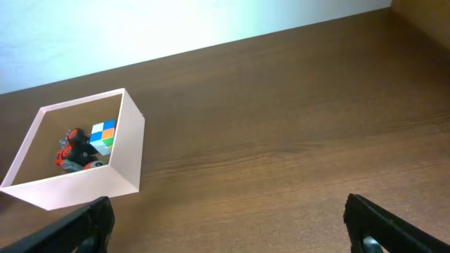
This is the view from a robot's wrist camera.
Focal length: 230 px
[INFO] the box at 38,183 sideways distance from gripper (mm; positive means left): 294
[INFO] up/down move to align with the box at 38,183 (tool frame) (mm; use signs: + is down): 160
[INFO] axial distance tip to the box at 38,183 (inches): 8
